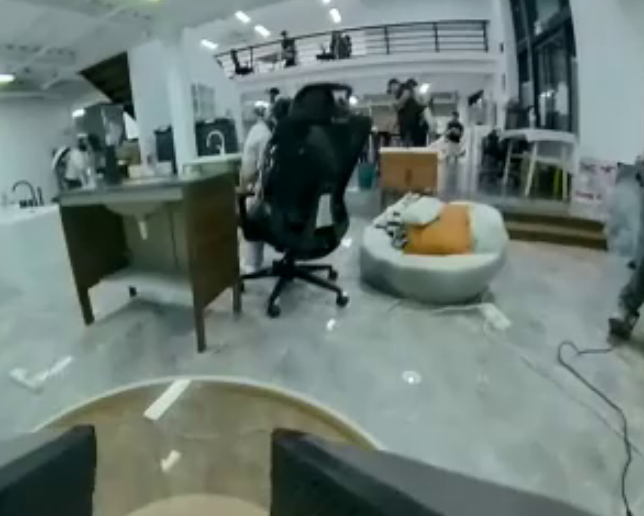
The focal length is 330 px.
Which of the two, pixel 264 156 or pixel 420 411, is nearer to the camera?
pixel 420 411

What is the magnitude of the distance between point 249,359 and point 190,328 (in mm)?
400

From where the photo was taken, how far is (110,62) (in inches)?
161.02

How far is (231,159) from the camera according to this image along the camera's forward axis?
13.076 feet

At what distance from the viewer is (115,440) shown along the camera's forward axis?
45.2 centimetres

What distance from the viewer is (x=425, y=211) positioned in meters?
2.104

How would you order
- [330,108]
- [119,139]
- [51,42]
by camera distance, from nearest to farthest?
[330,108], [51,42], [119,139]

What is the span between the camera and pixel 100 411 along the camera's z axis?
0.442 m

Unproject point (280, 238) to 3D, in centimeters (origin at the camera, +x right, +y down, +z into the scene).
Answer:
(-19.5, -9.5, 161.2)

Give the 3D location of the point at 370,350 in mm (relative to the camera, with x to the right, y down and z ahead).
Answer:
(219, 392, 1475)

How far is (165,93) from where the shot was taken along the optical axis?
13.479 feet

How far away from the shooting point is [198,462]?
0.528 metres

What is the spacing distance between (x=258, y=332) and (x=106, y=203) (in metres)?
0.936

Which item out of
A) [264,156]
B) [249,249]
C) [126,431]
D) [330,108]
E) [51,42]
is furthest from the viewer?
[51,42]

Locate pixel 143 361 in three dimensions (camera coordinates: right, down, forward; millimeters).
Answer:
(-727, 456, 1227)

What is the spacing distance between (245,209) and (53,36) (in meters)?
4.187

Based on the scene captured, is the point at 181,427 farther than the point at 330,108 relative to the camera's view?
No

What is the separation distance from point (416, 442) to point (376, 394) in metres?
0.238

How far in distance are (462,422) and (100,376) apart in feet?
4.463

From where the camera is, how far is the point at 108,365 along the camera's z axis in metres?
1.158

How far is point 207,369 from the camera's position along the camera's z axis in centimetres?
123.4

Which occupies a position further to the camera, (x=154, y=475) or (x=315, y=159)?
(x=315, y=159)

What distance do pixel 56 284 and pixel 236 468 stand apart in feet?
7.400
